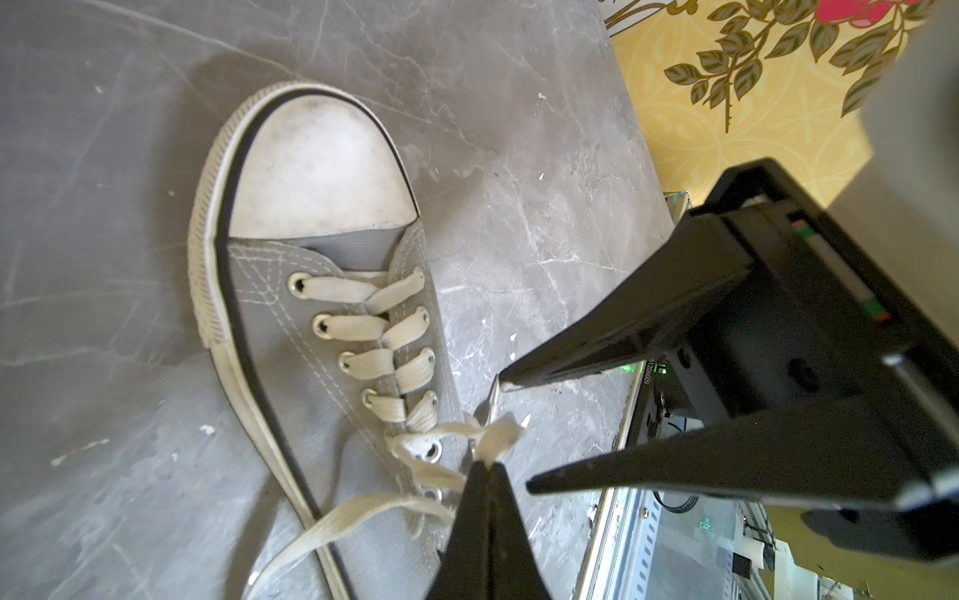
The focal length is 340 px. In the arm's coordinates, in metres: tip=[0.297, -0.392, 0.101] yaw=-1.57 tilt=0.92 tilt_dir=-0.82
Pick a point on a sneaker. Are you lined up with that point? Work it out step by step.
Sneaker: at (314, 294)
Spot straight below the gripper: (407, 445)
Offset right in the picture ~ -0.030 m
Offset up in the picture ~ 0.052 m
Picture right, in the arm's axes = (cos(yaw), sin(yaw)) = (cos(-1.57), sin(-1.57)) = (0.001, -1.000)
Picture up, in the arm's axes = (-sin(yaw), cos(yaw)) = (1.000, 0.001)
Move = offset right * picture right + offset up * picture up = -0.030 * (0.001, -1.000) + 0.052 * (1.000, 0.001) = (0.052, 0.030) m
Target = tip + move = (0.297, -0.392) + (0.052, 0.030) = (0.349, -0.362) m
Length of the move = sqrt(0.052**2 + 0.030**2) = 0.060 m
Lined up (within 0.02 m)? 0.060 >= 0.02, so no
